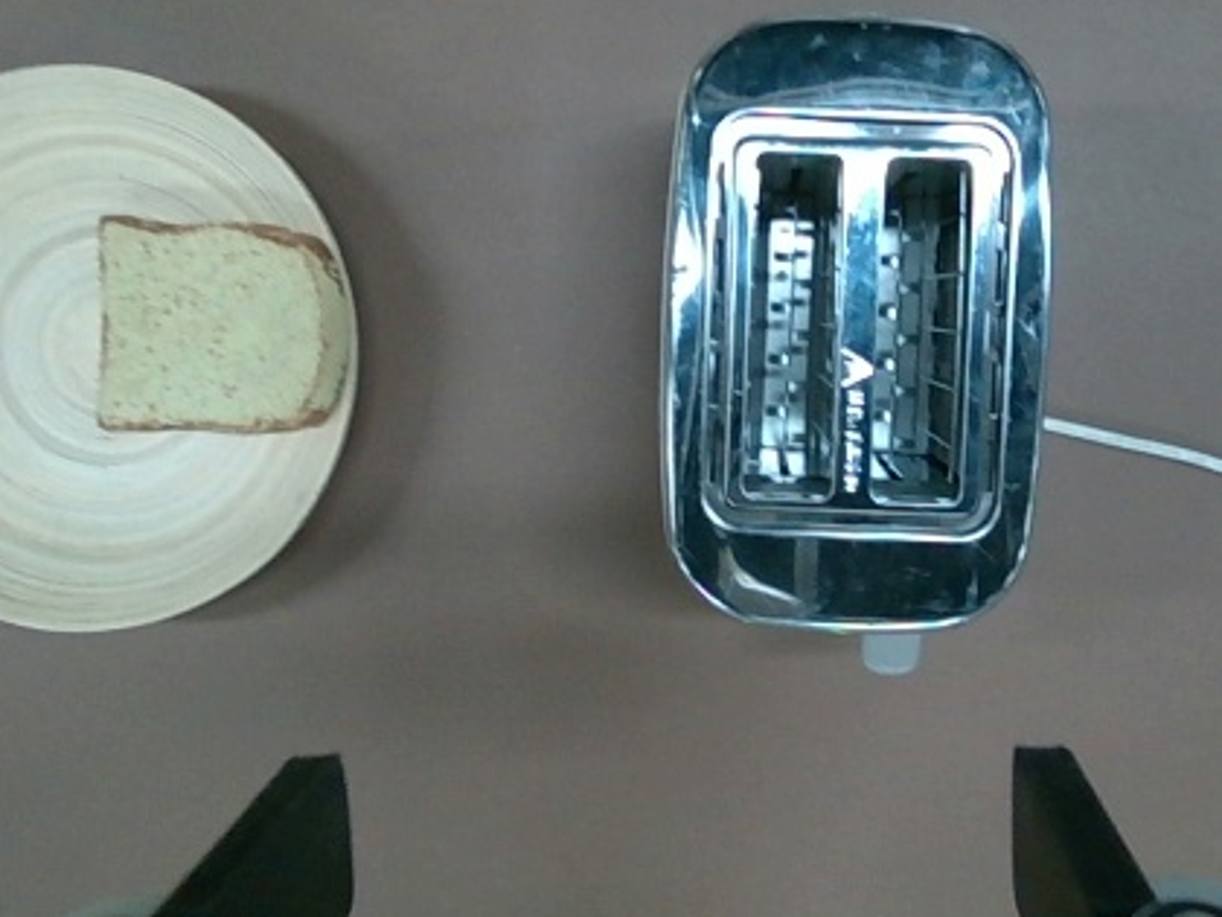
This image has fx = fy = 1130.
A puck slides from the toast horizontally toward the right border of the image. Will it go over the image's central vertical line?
yes
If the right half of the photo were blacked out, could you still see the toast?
yes
